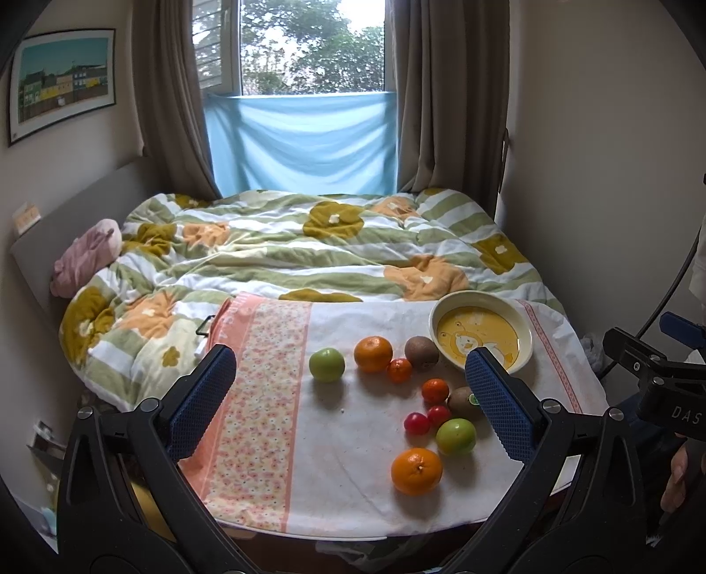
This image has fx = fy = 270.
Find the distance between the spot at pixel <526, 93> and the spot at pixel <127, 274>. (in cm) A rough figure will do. ~197 cm
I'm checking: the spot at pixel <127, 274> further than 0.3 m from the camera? yes
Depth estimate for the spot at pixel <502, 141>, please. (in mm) ~1201 mm
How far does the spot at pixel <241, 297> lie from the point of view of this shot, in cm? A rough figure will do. ~56 cm
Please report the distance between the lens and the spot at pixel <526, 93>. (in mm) ~937 mm
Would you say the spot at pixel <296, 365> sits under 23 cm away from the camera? no
